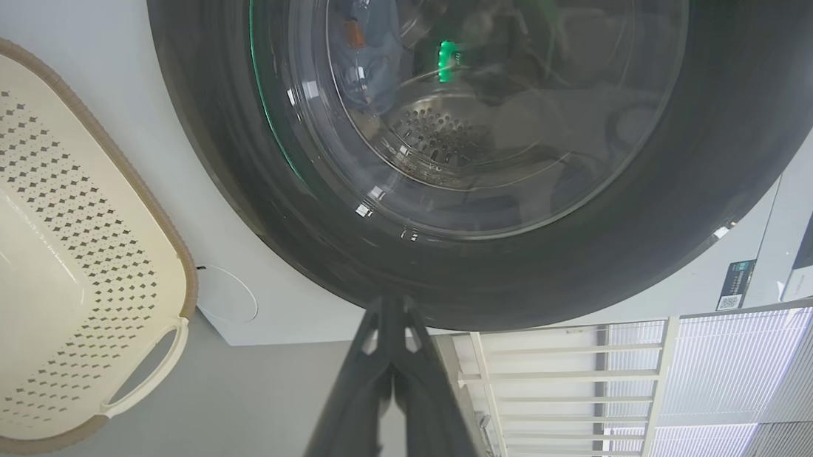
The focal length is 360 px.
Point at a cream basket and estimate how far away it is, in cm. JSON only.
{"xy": [62, 271], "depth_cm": 34.8}
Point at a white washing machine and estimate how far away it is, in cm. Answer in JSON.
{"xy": [502, 149], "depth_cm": 32.4}
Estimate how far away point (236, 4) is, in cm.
23.6
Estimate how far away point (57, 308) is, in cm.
33.3
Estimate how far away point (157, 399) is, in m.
0.43
